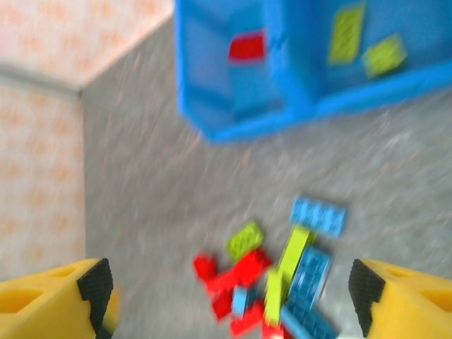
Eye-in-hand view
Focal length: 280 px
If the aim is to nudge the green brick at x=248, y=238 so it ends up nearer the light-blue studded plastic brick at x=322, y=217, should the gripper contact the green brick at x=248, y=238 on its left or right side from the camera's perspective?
left
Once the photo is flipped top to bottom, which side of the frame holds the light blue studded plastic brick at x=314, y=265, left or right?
right
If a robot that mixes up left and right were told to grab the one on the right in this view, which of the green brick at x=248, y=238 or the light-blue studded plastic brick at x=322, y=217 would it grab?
the green brick
